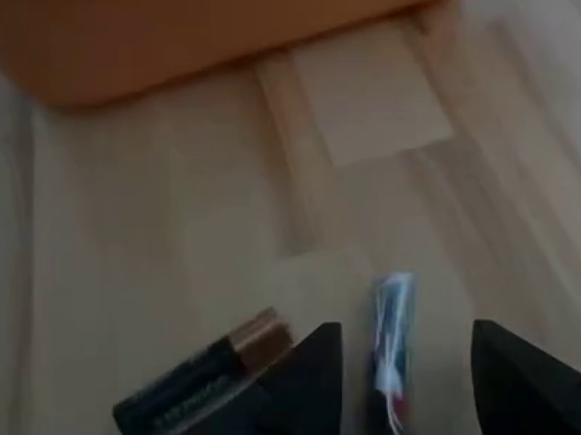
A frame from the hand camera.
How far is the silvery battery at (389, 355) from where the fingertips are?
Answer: 0.5 centimetres
